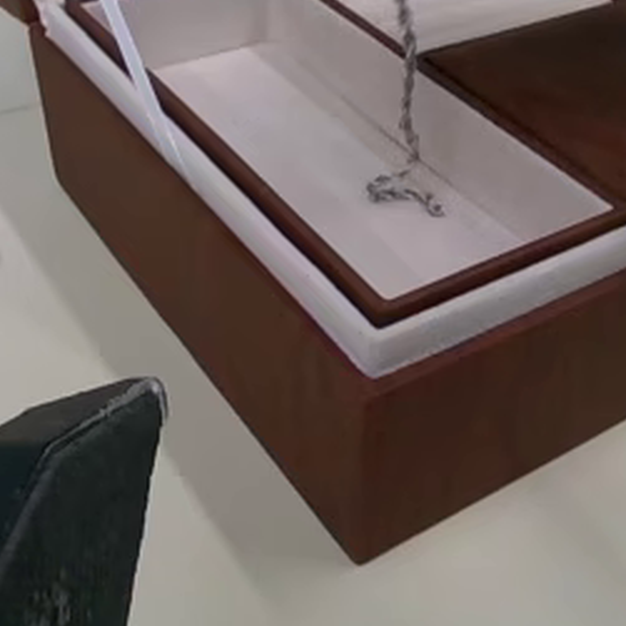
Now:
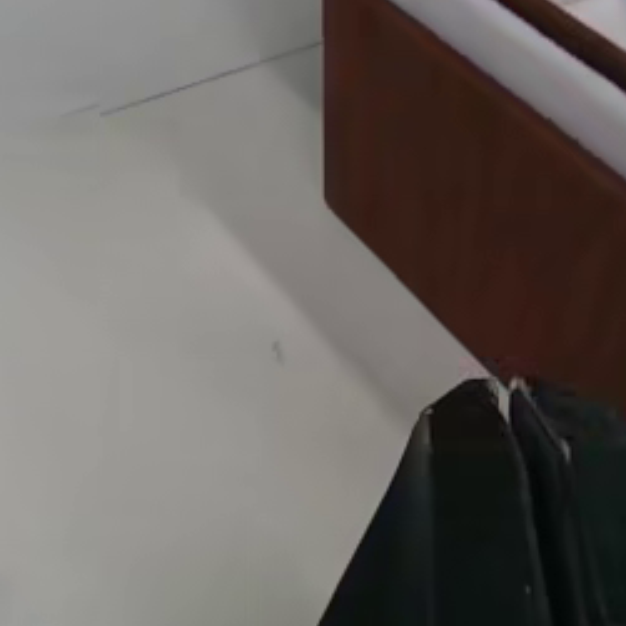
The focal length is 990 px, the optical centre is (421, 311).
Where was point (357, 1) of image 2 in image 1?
[46, 49]
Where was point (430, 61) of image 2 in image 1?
[69, 78]
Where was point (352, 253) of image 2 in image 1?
[63, 208]
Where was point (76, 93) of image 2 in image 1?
out of view
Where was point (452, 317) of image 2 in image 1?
[105, 238]
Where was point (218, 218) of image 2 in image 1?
out of view
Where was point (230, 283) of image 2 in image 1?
out of view
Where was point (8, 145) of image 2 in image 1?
out of view
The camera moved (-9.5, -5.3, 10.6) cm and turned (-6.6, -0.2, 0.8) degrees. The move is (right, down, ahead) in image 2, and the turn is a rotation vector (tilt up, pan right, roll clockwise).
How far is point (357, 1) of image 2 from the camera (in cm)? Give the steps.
Match in image 1: (46, 49)
Lens distortion: small
Corrected for the turn = (46, 49) rotated by (6.6, 0.2, -0.8) degrees = (31, -71)
Parallax in x = 31 − 357 = -326 px
Pixels from centre = 31 − 421 = -390 px
Depth = (focal length × move right − pixels from centre × move ahead) ÷ parallax = (990 × (-9.5) − (-390) × 10.6) ÷ (-326) = (-9405 − (-4134)) ÷ (-326) = -5271 ÷ (-326) = 16.2 cm
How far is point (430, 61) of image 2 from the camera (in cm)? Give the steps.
Match in image 1: (69, 78)
Lens distortion: small
Corrected for the turn = (69, 78) rotated by (6.6, 0.2, -0.8) degrees = (57, -41)
Parallax in x = 57 − 430 = -373 px
Pixels from centre = 57 − 421 = -364 px
Depth = (focal length × move right − pixels from centre × move ahead) ÷ parallax = (990 × (-9.5) − (-364) × 10.6) ÷ (-373) = (-9405 − (-3858.4)) ÷ (-373) = -5546.6 ÷ (-373) = 14.9 cm
